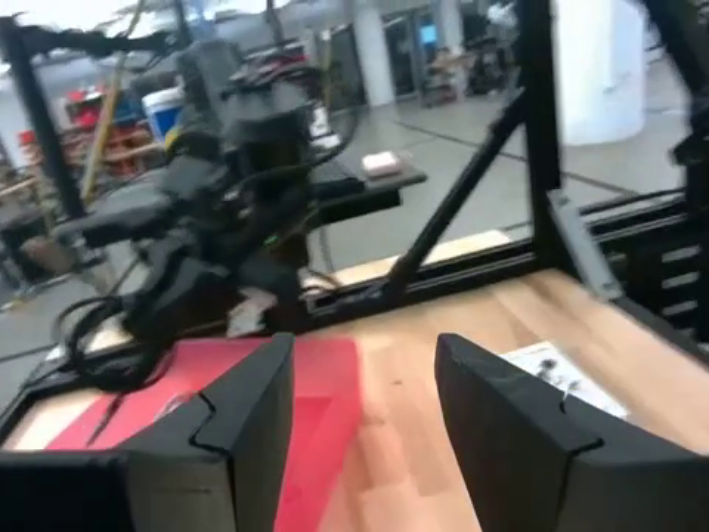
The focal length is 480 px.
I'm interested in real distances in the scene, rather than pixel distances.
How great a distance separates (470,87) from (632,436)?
213.57 inches

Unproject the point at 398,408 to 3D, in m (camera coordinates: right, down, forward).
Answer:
(0.041, 0.138, 0.466)

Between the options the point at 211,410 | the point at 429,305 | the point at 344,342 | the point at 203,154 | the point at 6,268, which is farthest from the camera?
the point at 6,268

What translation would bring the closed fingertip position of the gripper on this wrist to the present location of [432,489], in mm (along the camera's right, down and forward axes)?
(57, 154, 263)

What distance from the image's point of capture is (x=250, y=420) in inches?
2.56

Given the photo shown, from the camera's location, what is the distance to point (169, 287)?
1.168 feet

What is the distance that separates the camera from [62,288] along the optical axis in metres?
3.604

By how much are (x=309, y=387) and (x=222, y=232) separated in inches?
8.79

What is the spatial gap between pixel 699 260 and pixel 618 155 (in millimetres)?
3182

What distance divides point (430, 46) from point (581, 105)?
6.018 feet

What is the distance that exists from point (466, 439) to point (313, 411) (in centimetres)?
41.4

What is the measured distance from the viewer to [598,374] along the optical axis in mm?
452

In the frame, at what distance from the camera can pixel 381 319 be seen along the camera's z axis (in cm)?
62.9

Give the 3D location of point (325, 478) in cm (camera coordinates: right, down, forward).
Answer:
(-2.4, 17.1, 38.2)

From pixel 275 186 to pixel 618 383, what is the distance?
34.5 cm

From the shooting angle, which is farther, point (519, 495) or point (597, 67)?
point (597, 67)

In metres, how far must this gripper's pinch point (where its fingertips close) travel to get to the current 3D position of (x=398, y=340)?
0.475

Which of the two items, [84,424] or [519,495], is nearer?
[519,495]

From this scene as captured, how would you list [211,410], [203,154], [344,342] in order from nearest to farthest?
[211,410]
[203,154]
[344,342]

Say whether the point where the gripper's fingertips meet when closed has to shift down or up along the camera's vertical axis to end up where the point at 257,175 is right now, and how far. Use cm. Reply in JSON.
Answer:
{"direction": "up", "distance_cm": 9.0}

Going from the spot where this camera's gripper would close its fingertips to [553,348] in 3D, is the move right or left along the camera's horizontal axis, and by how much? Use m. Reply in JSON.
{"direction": "right", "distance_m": 0.199}

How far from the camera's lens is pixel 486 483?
0.271ft

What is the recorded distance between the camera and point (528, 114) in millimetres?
588

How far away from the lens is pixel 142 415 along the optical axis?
50.0cm

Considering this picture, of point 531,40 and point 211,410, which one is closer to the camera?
point 211,410

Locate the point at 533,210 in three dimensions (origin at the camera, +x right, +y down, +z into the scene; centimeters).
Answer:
(23.0, -7.1, 63.4)

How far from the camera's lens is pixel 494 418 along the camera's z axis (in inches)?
3.12
